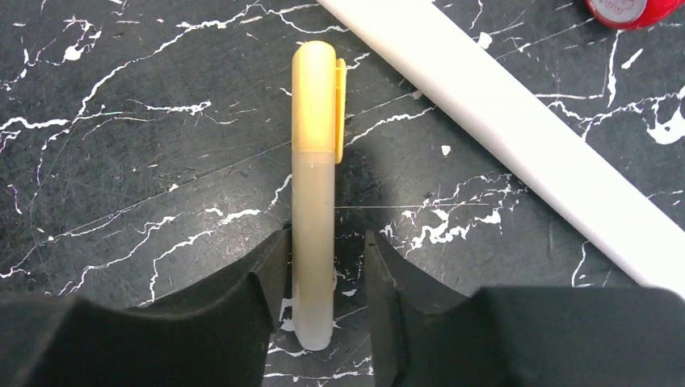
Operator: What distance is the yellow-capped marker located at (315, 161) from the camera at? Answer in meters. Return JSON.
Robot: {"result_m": 0.132}
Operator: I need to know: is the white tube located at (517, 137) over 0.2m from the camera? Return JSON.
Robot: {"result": false}
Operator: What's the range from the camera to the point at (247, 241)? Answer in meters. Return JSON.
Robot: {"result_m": 0.154}
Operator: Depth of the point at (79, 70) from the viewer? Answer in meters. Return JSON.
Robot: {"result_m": 0.146}
